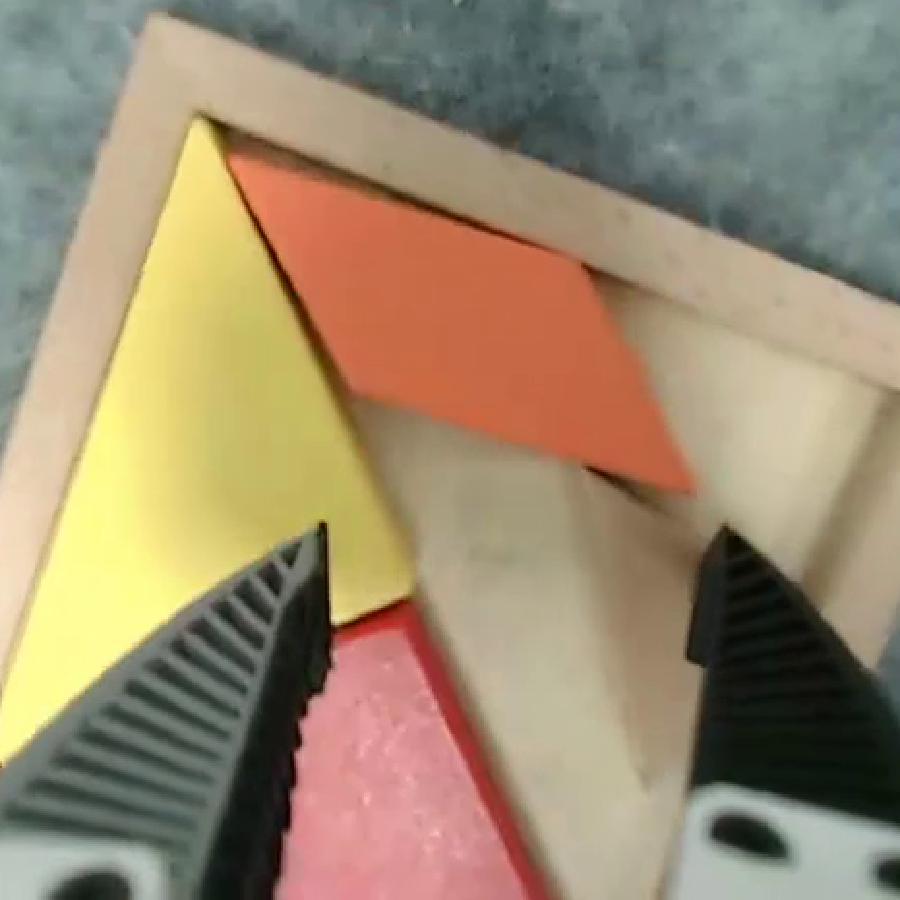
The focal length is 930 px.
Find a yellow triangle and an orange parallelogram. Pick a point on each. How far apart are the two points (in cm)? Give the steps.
Yellow triangle: pixel (195, 454), depth ~ 12.9 cm
Orange parallelogram: pixel (464, 321), depth ~ 12.4 cm
Difference in the image plane ~ 4.1 cm
Depth difference = 12.9 - 12.4 = 0.5 cm
Total distance = sqrt(difference in the image plane**2 + depth difference**2) = sqrt(4.1**2 + 0.5**2) = 4.1 cm
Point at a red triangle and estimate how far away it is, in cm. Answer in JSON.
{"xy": [373, 787], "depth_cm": 13.8}
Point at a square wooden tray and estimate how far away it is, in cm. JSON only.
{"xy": [764, 311], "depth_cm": 12.3}
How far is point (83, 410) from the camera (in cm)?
12.9
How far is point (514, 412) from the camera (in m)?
0.127
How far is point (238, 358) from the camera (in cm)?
12.6
